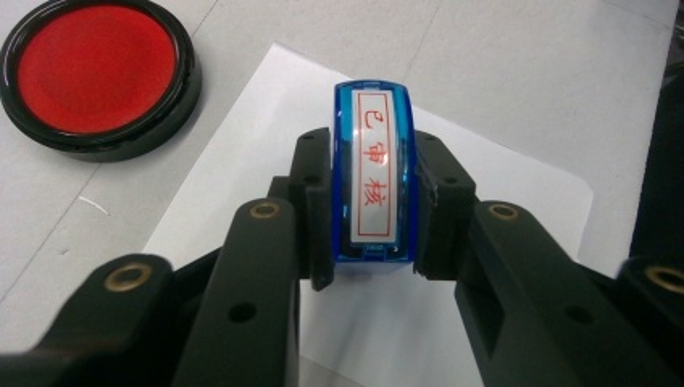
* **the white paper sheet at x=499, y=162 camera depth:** 14.3 cm.
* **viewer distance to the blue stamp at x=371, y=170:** 9.8 cm.
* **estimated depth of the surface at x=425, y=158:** 9.7 cm.
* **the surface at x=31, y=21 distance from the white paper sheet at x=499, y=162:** 18.9 cm.
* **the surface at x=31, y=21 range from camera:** 13.2 cm.
